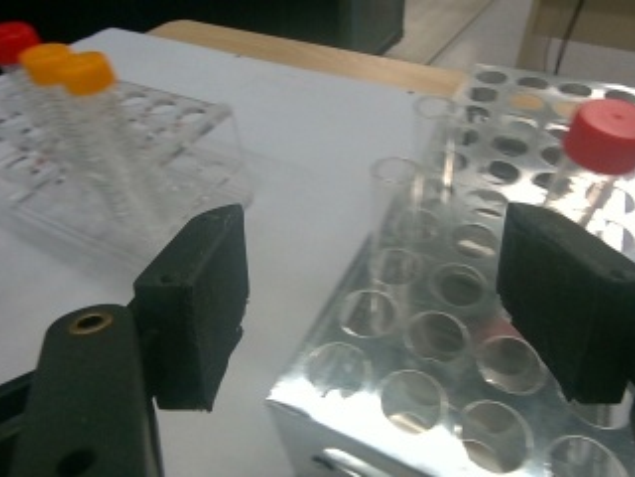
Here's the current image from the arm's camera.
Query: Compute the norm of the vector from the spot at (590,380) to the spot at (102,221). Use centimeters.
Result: About 27.3cm, straight-line.
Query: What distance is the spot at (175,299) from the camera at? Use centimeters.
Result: Its depth is about 7.1cm.
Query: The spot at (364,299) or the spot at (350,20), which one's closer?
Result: the spot at (364,299)
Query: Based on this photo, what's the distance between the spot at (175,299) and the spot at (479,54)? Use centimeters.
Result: Best guess: 231.4cm.
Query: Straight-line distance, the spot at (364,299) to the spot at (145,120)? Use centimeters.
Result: Roughly 17.7cm in a straight line.
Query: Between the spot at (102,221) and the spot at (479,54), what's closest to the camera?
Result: the spot at (102,221)
